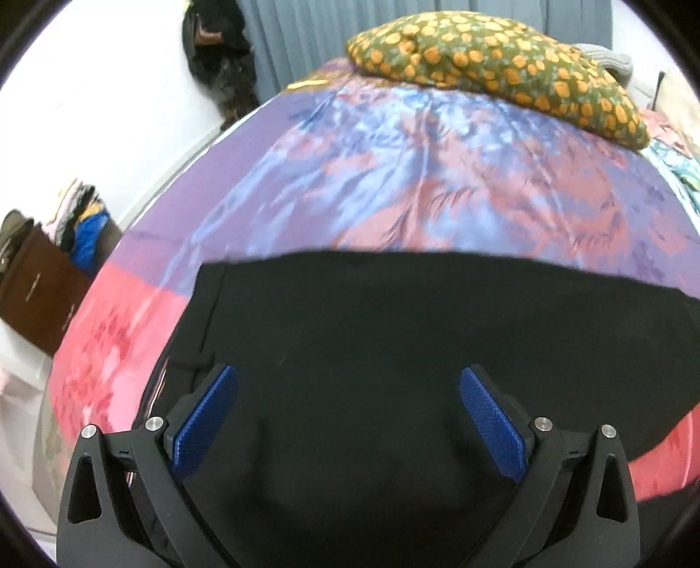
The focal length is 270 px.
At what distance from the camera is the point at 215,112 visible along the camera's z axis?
159.1 cm

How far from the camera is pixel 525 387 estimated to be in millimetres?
131

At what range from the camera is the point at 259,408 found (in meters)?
0.140

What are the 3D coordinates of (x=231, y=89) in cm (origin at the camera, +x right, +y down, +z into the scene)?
(-85.1, -149.8, 144.6)

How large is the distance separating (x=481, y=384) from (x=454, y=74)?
2.303ft

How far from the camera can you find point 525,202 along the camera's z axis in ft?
0.781

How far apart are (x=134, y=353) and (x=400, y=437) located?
0.782 feet

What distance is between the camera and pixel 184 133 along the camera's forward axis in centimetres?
140.7

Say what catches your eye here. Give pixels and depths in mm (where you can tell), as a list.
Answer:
- black pants (393, 331): 169 mm
- white wall (110, 109)

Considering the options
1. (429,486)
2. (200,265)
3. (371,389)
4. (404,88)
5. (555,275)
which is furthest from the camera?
(404,88)

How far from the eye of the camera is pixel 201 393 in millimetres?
82

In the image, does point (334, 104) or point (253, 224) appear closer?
point (253, 224)

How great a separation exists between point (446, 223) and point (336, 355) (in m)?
0.157

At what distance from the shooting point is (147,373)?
178mm

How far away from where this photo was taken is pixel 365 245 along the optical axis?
0.737 ft

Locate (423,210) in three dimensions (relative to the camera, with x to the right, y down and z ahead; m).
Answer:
(0.074, -0.077, 0.242)

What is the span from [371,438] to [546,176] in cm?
37.7

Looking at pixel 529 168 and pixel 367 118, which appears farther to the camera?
pixel 367 118
